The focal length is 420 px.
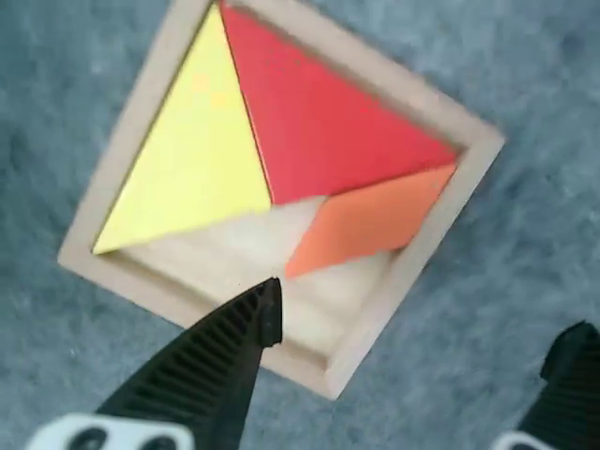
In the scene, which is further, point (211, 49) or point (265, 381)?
point (265, 381)

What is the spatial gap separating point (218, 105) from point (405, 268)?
95 millimetres

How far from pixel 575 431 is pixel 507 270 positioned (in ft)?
0.341

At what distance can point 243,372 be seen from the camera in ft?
0.313

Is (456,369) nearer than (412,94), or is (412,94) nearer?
(412,94)

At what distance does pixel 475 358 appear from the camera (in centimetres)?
18.3

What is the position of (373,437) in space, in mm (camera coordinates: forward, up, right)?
(190, -95, 29)

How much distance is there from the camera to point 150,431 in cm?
7.2

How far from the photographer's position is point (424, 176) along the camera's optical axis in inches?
6.24

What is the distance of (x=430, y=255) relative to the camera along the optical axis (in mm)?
167

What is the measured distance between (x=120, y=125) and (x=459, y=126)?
0.400 ft

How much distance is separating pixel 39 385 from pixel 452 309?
6.96 inches

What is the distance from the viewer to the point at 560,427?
0.257ft

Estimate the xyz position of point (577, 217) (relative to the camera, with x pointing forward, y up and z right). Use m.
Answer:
(0.170, 0.003, 0.108)

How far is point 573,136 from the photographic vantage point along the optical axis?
0.534ft

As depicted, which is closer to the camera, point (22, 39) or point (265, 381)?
point (22, 39)

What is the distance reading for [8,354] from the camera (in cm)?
17.5

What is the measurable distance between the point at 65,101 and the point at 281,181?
0.083 metres

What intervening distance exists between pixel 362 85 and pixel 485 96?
4.7 centimetres

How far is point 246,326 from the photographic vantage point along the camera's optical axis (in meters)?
0.103

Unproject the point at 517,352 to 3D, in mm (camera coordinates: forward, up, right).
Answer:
(183, -55, 90)
